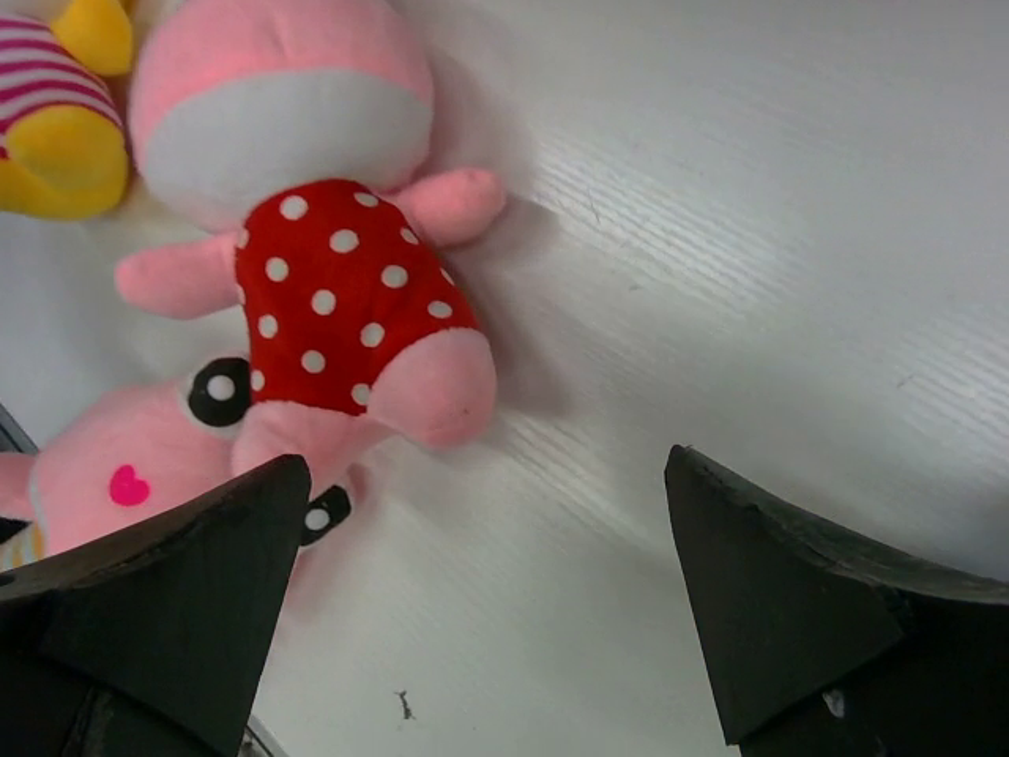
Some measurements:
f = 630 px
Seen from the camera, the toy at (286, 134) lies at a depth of 7.6 inches.
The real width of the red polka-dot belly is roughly 2.7 inches.
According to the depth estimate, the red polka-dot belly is 7.7 inches from the camera.
